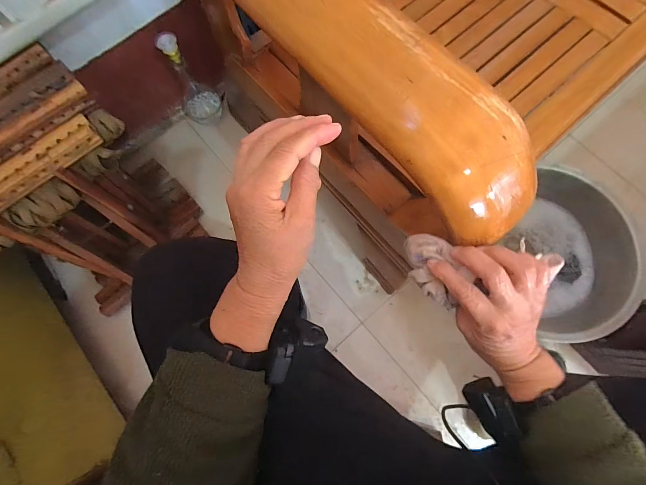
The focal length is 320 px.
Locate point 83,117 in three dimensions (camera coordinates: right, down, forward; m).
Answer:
(-0.430, -0.224, 0.575)

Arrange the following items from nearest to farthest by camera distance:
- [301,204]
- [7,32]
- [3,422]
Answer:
[301,204] < [3,422] < [7,32]

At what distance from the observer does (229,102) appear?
92.0 centimetres

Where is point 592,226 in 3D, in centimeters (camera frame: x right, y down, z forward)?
(67.4, -3.9, 80.0)

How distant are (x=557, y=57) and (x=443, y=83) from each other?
1.555 feet

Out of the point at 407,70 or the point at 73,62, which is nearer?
the point at 407,70

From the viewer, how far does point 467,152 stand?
0.283 m

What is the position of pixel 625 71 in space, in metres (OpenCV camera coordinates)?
(0.553, -0.312, 0.586)

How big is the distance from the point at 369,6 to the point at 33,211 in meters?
0.657

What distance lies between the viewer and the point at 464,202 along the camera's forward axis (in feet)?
0.974

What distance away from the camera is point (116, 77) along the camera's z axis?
0.804 meters

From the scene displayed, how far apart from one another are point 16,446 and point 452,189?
0.694 metres

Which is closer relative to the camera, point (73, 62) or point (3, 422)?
point (3, 422)

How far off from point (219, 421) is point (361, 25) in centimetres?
38.3

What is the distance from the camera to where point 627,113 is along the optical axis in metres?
1.003

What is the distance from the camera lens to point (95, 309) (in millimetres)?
859

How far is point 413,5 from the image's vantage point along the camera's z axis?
0.657 meters

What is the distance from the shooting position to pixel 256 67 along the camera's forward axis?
621 mm

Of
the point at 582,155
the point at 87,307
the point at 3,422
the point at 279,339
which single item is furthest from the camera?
the point at 582,155

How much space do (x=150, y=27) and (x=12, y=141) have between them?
16.36 inches

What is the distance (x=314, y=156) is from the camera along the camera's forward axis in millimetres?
247

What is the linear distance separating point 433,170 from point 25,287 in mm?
947

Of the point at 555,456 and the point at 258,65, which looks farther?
the point at 258,65
